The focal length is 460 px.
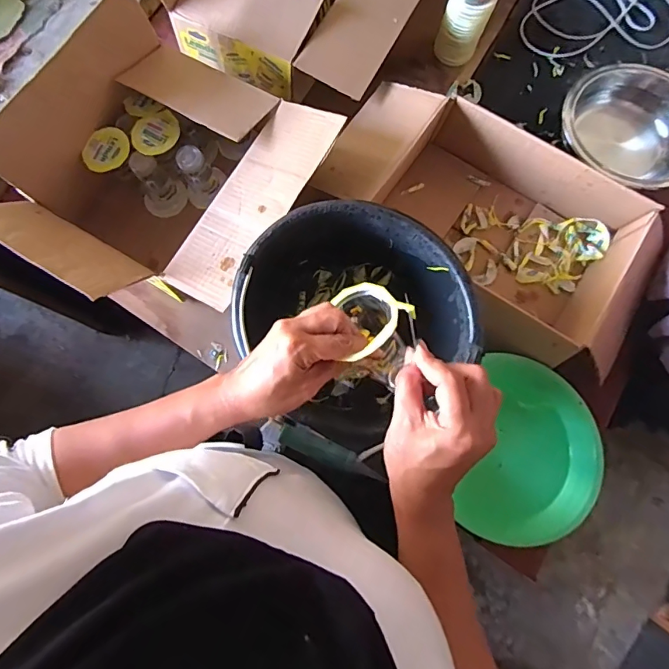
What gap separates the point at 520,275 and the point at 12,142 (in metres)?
0.779

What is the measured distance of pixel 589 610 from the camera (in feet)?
4.582

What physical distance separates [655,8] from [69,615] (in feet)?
3.993

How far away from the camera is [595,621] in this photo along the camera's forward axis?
139.1 centimetres

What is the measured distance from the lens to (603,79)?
75.5 cm

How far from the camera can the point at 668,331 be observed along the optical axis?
2.292ft

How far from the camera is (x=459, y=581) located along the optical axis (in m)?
0.411

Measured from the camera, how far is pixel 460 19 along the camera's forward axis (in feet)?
2.416

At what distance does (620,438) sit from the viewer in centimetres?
149.7

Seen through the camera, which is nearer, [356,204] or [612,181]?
[356,204]

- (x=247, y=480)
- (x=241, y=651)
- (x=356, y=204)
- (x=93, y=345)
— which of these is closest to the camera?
(x=241, y=651)

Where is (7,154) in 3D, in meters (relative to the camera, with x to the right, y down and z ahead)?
(-0.446, -0.245, 0.556)

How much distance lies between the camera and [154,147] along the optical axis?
2.125 feet

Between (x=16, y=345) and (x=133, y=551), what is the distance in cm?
143.3

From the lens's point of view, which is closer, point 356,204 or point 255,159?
point 356,204

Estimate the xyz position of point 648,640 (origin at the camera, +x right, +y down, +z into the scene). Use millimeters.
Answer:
(771, 743, 1405)

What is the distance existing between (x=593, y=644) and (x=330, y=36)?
5.076 ft

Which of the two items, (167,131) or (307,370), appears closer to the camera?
(307,370)

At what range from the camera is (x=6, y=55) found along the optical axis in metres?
0.734

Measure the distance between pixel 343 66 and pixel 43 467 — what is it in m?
0.680

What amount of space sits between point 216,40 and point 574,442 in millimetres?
810

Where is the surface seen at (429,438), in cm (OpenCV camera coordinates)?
(6.8, 7.3, 37.5)

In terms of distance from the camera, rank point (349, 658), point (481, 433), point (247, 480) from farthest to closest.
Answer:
1. point (481, 433)
2. point (247, 480)
3. point (349, 658)
